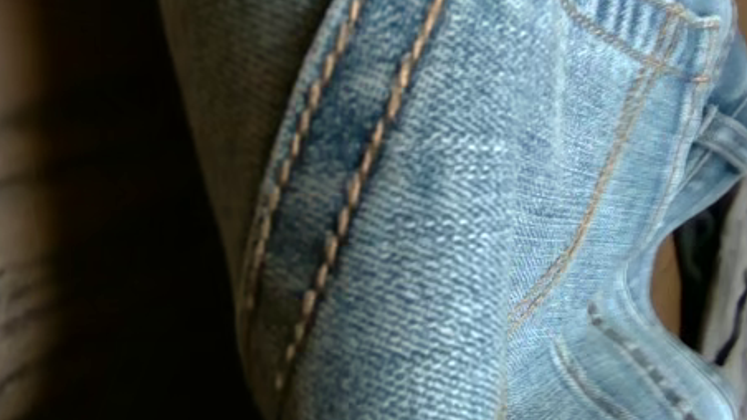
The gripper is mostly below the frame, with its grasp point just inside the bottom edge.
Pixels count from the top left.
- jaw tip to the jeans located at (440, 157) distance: 5 centimetres.
